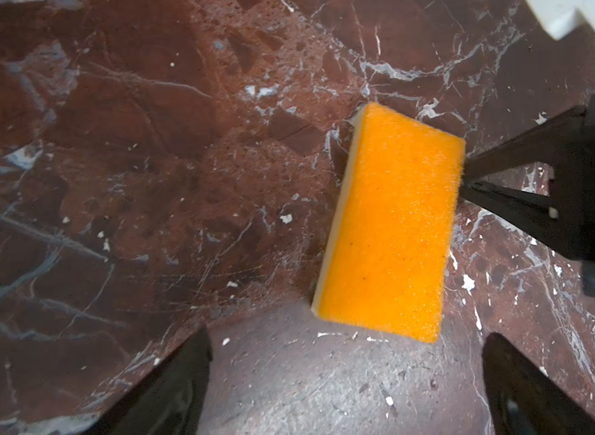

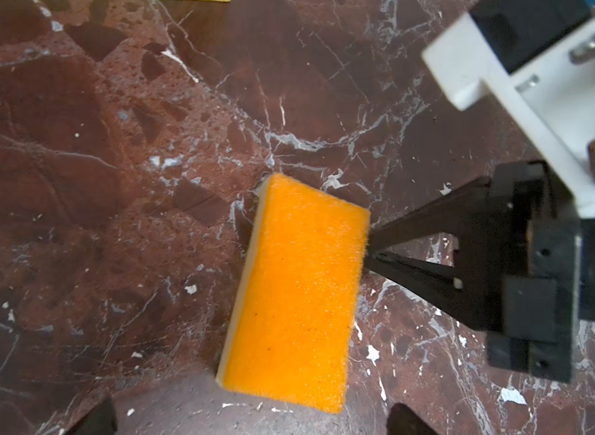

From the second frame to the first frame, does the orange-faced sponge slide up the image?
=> yes
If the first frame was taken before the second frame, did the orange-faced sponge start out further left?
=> no
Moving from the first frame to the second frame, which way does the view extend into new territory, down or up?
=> up
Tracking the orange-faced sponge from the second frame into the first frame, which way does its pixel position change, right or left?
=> right
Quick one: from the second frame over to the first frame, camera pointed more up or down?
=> down
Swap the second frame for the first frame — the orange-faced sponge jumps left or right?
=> right
